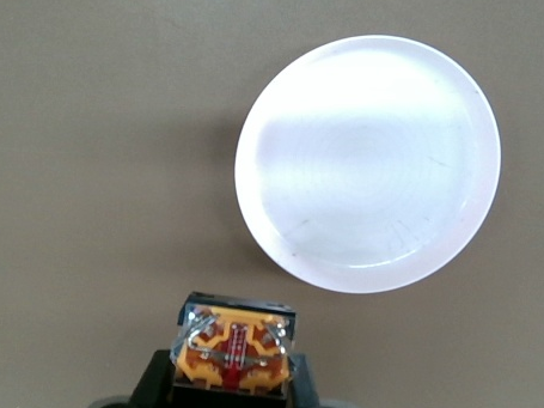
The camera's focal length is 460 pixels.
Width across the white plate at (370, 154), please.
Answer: 18.4 centimetres
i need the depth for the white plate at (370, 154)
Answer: 33.8 centimetres
